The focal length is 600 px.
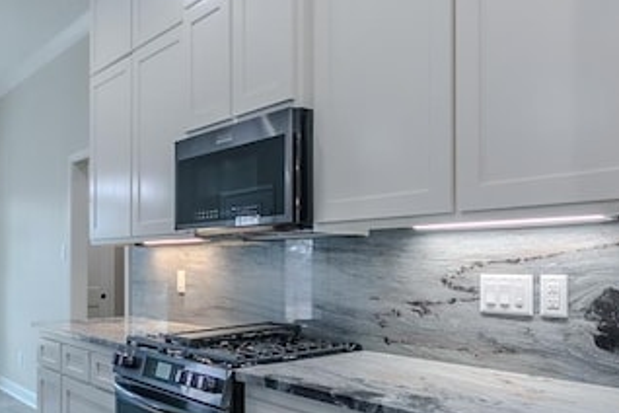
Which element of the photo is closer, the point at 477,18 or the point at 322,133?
the point at 477,18

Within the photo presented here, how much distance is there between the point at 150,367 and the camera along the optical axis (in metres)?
2.22

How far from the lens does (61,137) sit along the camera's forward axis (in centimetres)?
479

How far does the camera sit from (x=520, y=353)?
6.01 feet

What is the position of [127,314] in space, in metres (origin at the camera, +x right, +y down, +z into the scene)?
(-1.16, 0.69, 3.70)

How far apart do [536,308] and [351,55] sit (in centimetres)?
98

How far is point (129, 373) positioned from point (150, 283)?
4.18ft

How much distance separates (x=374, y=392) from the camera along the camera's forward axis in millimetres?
1562

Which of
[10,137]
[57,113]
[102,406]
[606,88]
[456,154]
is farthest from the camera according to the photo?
[10,137]

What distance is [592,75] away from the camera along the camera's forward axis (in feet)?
4.78

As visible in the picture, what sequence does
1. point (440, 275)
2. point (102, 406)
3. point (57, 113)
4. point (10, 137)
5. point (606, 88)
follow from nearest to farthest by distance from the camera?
1. point (606, 88)
2. point (440, 275)
3. point (102, 406)
4. point (57, 113)
5. point (10, 137)

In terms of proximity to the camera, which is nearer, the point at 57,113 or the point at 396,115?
the point at 396,115

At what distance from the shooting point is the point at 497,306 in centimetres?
189

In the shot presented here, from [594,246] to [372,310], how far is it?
32.1 inches

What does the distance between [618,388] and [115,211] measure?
2547 mm

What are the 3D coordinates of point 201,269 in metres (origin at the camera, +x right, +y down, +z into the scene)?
(-0.59, 0.35, 3.19)

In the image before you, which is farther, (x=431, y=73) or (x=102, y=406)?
(x=102, y=406)

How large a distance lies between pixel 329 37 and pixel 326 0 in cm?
13

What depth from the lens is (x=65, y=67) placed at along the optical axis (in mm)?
4788

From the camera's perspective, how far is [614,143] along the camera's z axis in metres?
1.41

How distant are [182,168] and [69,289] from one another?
8.01 feet

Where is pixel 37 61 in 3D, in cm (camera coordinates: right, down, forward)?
(-236, -124, 518)

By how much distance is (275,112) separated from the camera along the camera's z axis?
85.9 inches
